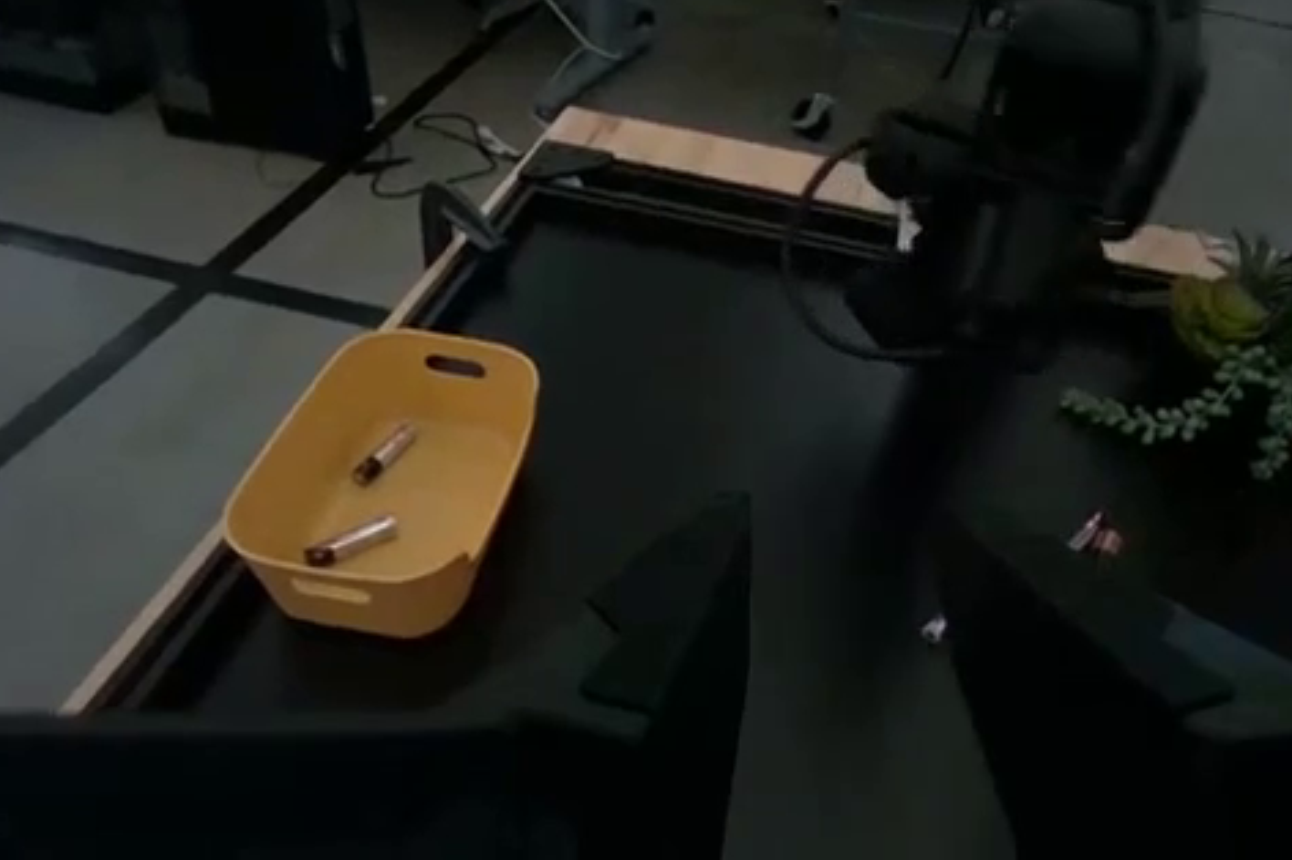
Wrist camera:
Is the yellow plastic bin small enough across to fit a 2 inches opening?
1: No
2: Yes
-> 1: No
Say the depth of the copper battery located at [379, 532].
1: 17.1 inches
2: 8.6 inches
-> 1: 17.1 inches
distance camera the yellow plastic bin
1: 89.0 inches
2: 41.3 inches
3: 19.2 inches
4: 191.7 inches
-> 3: 19.2 inches
